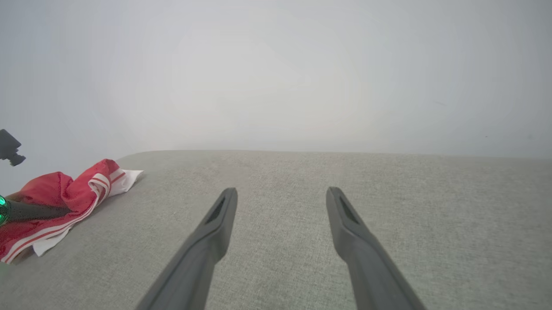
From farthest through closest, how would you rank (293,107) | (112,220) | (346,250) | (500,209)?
(293,107)
(112,220)
(500,209)
(346,250)

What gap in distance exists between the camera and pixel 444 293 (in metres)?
0.148

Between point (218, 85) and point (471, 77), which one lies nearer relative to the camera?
point (471, 77)

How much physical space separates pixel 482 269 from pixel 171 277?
0.213 m

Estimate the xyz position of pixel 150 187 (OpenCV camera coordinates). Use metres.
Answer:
(-0.205, 0.052, 0.354)

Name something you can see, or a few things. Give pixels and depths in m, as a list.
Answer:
- wall (277, 63): 0.456 m

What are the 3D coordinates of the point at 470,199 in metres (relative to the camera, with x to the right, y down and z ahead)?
(0.195, 0.045, 0.213)

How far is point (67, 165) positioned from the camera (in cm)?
81.6

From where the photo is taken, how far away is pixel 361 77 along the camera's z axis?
1.367 ft

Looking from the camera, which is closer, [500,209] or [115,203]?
[500,209]

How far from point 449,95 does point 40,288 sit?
0.647 m

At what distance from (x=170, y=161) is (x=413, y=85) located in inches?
18.81

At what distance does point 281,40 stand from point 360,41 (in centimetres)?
14.8

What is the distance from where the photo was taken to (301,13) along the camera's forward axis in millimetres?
393

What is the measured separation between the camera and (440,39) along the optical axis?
13.68 inches

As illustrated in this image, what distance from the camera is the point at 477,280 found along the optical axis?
150mm

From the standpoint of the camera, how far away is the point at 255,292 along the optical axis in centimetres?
17.5

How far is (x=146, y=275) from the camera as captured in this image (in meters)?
0.209
